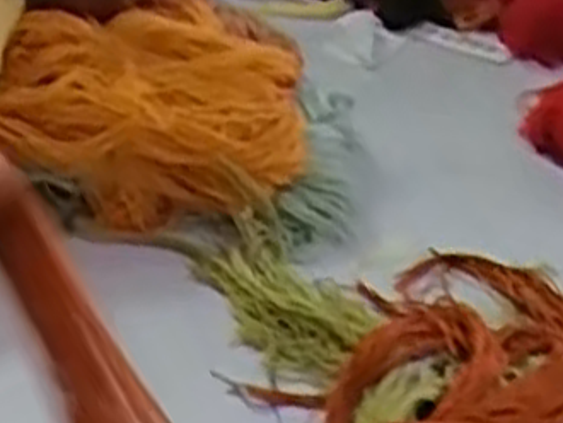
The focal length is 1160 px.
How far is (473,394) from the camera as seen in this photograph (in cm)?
57.1

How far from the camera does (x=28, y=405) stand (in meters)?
0.591

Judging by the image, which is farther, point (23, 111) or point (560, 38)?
point (560, 38)

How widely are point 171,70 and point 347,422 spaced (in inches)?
9.89

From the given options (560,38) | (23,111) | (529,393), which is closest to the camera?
(529,393)

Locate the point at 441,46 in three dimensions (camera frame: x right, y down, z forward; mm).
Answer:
(119, -123, 901)

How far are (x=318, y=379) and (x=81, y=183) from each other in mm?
197

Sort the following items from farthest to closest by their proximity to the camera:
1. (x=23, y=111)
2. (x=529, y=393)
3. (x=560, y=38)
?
(x=560, y=38), (x=23, y=111), (x=529, y=393)

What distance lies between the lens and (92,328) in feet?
1.199

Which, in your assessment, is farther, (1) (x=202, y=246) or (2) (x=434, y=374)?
(1) (x=202, y=246)

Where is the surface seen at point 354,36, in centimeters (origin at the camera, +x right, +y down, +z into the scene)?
(5.4, -13.2, 89.8)

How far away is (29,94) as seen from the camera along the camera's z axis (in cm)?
67.4

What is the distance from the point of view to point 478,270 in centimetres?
68.2

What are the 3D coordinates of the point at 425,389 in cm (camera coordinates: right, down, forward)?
(6.9, 8.6, 56.5)

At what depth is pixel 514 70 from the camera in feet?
2.861

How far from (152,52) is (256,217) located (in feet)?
0.402

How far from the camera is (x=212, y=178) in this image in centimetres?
69.6

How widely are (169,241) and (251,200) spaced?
5.5 cm

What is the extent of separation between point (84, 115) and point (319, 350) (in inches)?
7.73

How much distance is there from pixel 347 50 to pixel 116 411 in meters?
0.564

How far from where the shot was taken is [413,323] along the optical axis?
604mm

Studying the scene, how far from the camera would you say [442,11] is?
94.3cm

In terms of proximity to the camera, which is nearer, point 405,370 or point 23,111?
point 405,370
